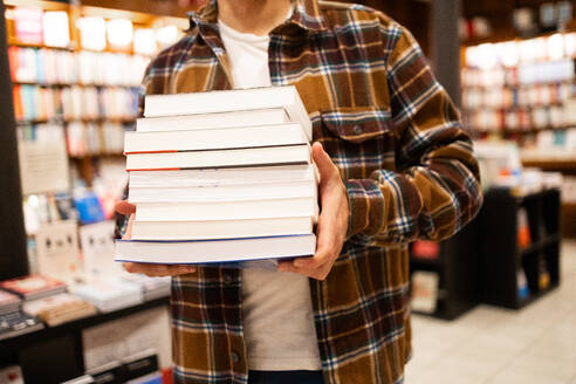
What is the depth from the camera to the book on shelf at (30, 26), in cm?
525.4
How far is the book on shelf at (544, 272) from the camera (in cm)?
467.0
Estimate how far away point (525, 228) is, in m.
4.457
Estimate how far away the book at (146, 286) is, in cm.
200.2
